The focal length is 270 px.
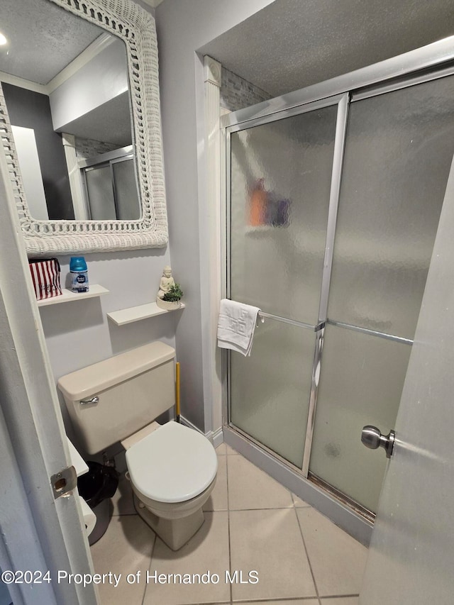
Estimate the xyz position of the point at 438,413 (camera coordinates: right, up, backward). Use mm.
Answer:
(326, -172, -417)

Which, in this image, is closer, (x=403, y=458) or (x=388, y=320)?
(x=403, y=458)

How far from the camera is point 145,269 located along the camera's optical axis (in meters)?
1.49

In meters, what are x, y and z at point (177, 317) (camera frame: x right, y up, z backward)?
(-0.30, -0.09, -1.67)

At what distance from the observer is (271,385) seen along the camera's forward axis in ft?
5.01

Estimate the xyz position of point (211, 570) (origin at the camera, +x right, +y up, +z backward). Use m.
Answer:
(-0.07, -1.16, -1.17)

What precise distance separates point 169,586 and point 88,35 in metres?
2.29

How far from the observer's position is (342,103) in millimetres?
979

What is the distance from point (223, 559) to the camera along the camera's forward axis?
1.20 m

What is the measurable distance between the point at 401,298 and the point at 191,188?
3.46 ft

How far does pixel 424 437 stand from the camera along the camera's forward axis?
18.0 inches

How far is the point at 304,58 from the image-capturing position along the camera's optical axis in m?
1.25

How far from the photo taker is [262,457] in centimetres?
162

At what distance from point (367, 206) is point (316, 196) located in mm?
209

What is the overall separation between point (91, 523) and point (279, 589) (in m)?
0.84

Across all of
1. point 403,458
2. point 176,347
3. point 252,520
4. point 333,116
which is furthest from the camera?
point 176,347

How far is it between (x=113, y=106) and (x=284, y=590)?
2215 millimetres

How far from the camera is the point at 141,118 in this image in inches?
50.8

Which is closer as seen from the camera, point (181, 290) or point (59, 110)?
point (59, 110)

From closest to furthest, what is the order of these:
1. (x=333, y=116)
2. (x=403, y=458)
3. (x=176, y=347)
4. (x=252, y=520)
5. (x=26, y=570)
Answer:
(x=26, y=570)
(x=403, y=458)
(x=333, y=116)
(x=252, y=520)
(x=176, y=347)

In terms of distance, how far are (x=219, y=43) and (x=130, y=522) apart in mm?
2225

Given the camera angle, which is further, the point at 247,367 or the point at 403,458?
the point at 247,367

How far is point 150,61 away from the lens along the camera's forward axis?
1238 millimetres
